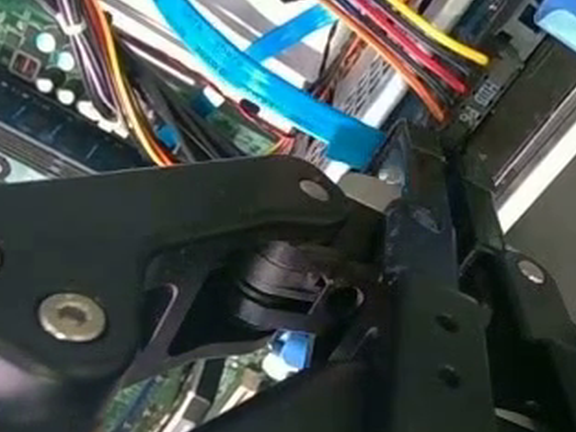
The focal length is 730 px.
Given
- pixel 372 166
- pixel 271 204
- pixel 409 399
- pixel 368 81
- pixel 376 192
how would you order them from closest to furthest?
pixel 409 399 < pixel 271 204 < pixel 376 192 < pixel 372 166 < pixel 368 81

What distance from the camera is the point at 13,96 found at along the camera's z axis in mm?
311

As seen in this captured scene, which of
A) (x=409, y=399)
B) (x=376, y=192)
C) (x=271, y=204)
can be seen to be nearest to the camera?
(x=409, y=399)

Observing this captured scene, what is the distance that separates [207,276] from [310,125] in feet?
0.197

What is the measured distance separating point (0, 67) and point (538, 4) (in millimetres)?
244

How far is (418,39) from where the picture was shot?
0.498 feet

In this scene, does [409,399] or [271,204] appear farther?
[271,204]

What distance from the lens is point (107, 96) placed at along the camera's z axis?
0.267 meters

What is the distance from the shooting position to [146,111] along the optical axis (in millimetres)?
272

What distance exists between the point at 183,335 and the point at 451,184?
0.070 metres

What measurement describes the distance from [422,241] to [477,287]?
0.065 feet

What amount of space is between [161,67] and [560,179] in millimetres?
159

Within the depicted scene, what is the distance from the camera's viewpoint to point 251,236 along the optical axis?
10.4cm

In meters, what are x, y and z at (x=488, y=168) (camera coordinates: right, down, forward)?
(0.047, -0.011, 0.166)

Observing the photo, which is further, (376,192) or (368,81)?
(368,81)

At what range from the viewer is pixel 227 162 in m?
0.112

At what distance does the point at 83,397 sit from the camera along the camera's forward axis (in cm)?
7.3

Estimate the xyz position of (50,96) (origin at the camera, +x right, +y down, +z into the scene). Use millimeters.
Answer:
(-96, -49, 313)

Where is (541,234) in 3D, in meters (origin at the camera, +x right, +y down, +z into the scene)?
(0.097, 0.007, 0.271)

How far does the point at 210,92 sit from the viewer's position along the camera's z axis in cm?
26.6

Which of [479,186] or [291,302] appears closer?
[291,302]

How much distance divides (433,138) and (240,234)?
6.6 centimetres

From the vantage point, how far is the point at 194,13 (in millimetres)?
165
